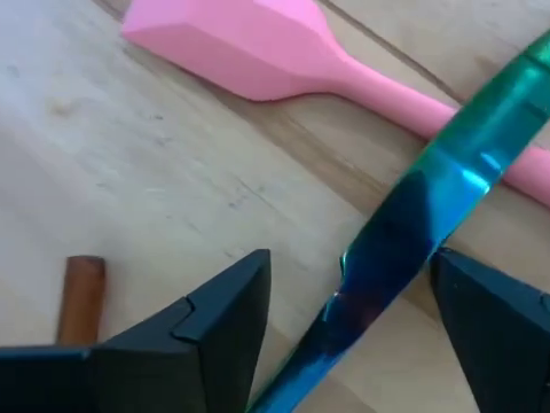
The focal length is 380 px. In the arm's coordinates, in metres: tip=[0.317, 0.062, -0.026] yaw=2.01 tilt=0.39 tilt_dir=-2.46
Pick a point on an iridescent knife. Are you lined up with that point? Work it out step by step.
Iridescent knife: pixel (418, 218)
Spot straight below the gripper: (360, 267)
Error right in the picture ~ 0.014 m
Error up in the picture ~ 0.015 m
Picture right, in the arm's axes = (cos(yaw), sin(yaw)) = (cos(2.01), sin(2.01)) = (-0.425, 0.905)
Picture up, in the arm's axes = (-sin(yaw), cos(yaw)) = (-0.905, -0.425)
Move = error right * picture right + error up * picture up = 0.014 * (-0.425, 0.905) + 0.015 * (-0.905, -0.425) = (-0.020, 0.006) m
Target = tip + move = (0.317, 0.062) + (-0.020, 0.006) = (0.297, 0.068) m
Length of the move = sqrt((-0.020)**2 + 0.006**2) = 0.021 m
Lined up (within 0.02 m)? 0.021 >= 0.02, so no
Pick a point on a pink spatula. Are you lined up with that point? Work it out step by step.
Pink spatula: pixel (258, 41)
Spot straight below the gripper: (360, 267)
Error right in the picture ~ -0.026 m
Error up in the picture ~ 0.058 m
Picture right, in the arm's axes = (cos(yaw), sin(yaw)) = (cos(2.01), sin(2.01)) = (-0.425, 0.905)
Picture up, in the arm's axes = (-sin(yaw), cos(yaw)) = (-0.905, -0.425)
Move = error right * picture right + error up * picture up = -0.026 * (-0.425, 0.905) + 0.058 * (-0.905, -0.425) = (-0.041, -0.048) m
Target = tip + move = (0.317, 0.062) + (-0.041, -0.048) = (0.276, 0.014) m
Length of the move = sqrt((-0.041)**2 + (-0.048)**2) = 0.063 m
Lined up (within 0.02 m)? 0.063 >= 0.02, so no
